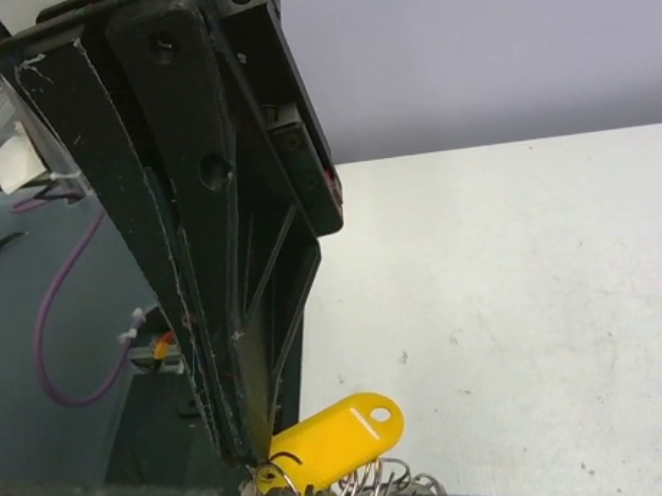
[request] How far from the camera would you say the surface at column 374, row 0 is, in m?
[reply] 0.616 metres.
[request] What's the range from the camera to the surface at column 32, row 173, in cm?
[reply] 81.6 centimetres.
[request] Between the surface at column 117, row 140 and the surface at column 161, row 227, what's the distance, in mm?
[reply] 25 millimetres.
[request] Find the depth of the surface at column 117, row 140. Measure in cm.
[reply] 14.1 centimetres.
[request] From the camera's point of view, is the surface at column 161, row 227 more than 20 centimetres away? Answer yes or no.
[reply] No.
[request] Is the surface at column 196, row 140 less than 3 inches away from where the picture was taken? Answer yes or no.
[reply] No.
